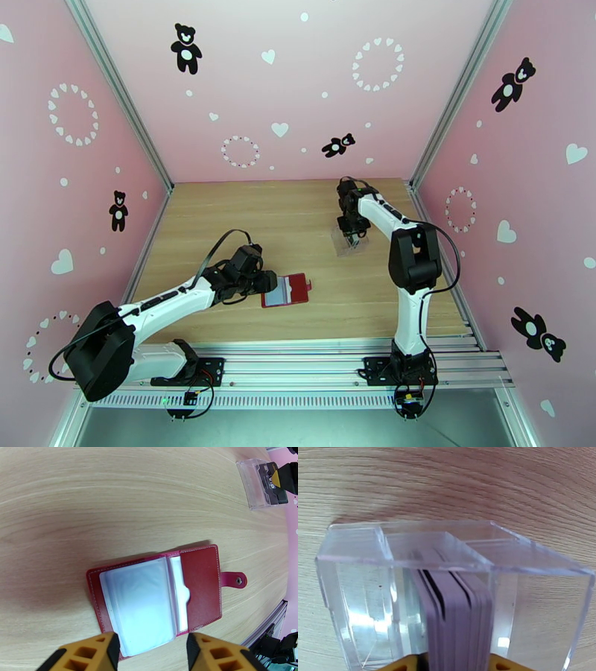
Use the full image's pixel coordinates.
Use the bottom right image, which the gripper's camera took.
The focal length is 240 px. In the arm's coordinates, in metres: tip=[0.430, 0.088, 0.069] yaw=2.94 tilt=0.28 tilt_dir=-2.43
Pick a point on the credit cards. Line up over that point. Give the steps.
Credit cards: at (455, 618)
Where the gripper would land: (454, 665)
Error right in the picture ~ -0.003 m
Error up in the picture ~ 0.037 m
Picture right, in the arm's axes = (cos(yaw), sin(yaw)) = (cos(2.94), sin(2.94)) = (-0.980, 0.200)
Picture up, in the arm's axes = (-sin(yaw), cos(yaw)) = (-0.200, -0.980)
Move = error right * picture right + error up * picture up = -0.003 * (-0.980, 0.200) + 0.037 * (-0.200, -0.980) = (-0.004, -0.037) m
Goal = tip + move = (0.430, 0.088) + (-0.004, -0.037) = (0.426, 0.051) m
Length of the move = sqrt((-0.004)**2 + (-0.037)**2) = 0.037 m
Lined up before moving (within 0.02 m)? 0.037 >= 0.02, so no
